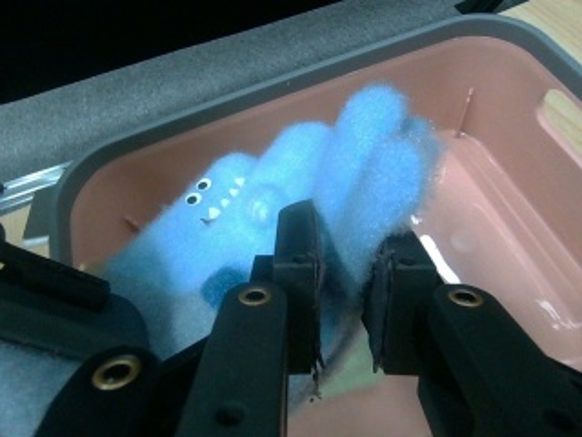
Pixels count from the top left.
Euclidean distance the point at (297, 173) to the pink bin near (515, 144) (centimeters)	19.5
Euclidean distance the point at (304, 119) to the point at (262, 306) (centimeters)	18.7
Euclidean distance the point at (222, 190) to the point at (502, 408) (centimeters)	8.6
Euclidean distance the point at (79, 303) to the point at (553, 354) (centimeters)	23.0
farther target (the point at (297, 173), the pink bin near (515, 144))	pink bin near (515, 144)
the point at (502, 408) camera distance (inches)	1.8
